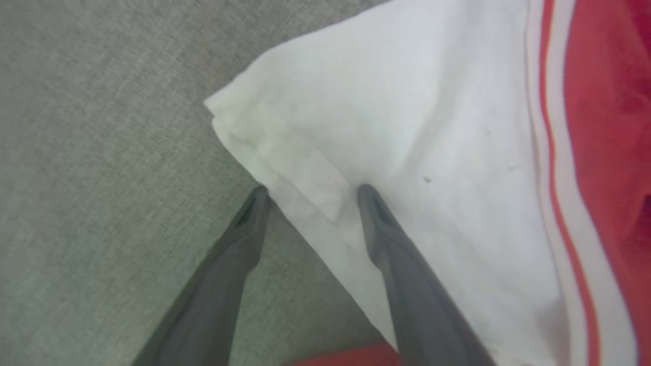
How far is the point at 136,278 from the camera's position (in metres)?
0.089

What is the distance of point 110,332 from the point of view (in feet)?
0.287

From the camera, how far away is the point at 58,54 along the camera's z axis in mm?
77

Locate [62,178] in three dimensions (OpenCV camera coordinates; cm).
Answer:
(-8.9, 0.1, 8.1)

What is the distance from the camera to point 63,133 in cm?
8.0

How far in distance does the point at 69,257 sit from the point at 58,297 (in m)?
0.016

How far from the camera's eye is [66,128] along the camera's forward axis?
0.263 ft

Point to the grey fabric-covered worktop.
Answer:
(102, 127)

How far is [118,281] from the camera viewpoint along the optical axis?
0.289 feet

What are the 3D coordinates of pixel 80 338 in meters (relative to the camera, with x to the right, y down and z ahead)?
(-0.090, 0.061, 0.086)

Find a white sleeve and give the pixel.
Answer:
(407, 117)

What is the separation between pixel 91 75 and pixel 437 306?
12.7 cm

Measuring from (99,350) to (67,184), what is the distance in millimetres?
62

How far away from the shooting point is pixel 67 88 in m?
0.079

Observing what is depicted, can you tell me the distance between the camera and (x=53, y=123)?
0.079 meters
